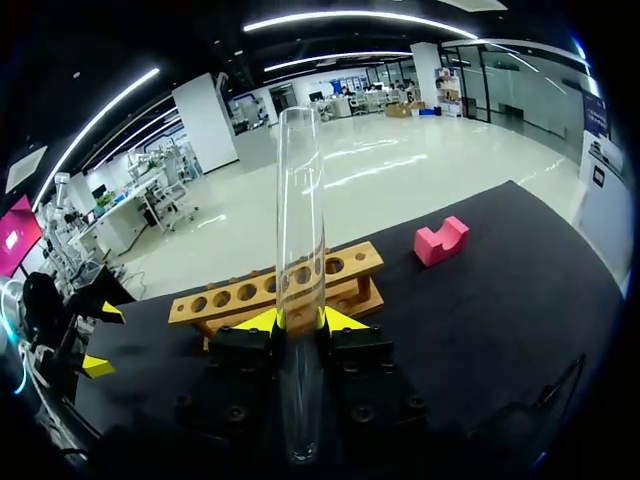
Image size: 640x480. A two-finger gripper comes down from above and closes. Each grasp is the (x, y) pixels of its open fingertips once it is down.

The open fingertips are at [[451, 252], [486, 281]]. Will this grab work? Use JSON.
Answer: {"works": false, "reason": "finger_hits_object"}

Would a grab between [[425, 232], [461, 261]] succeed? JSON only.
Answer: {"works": true}

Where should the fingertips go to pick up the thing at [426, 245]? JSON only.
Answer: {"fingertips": [[434, 231], [449, 262]]}

